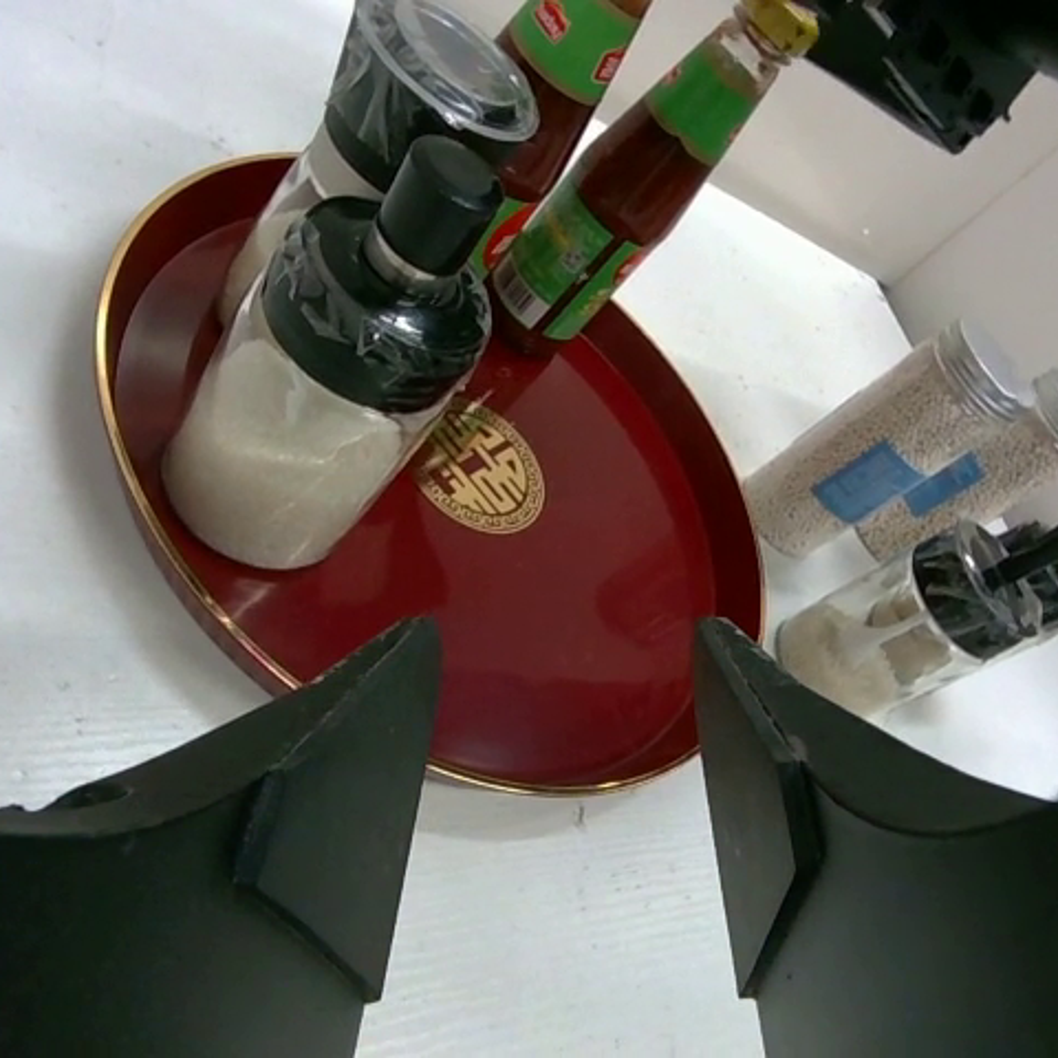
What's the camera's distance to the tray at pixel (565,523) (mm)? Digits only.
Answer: 386
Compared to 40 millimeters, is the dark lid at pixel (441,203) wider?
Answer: No.
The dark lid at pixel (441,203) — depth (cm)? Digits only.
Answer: 19.9
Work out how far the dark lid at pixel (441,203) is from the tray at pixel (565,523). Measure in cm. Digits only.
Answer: 20.1
